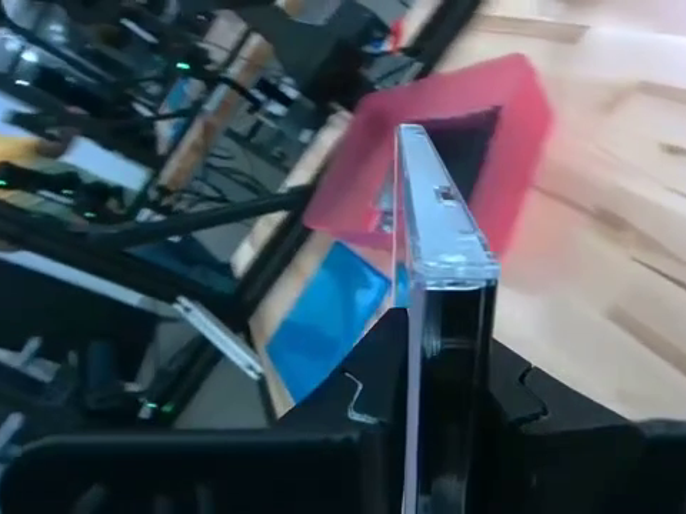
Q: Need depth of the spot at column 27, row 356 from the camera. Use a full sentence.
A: The camera sees the spot at column 27, row 356 at a depth of 110.5 inches.
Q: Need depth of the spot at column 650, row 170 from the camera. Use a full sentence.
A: The camera sees the spot at column 650, row 170 at a depth of 12.9 inches.
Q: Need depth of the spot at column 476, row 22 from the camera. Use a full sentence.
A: The camera sees the spot at column 476, row 22 at a depth of 23.2 inches.
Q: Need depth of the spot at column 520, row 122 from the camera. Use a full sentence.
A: The camera sees the spot at column 520, row 122 at a depth of 15.6 inches.
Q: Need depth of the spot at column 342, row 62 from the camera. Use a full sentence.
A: The camera sees the spot at column 342, row 62 at a depth of 22.6 inches.
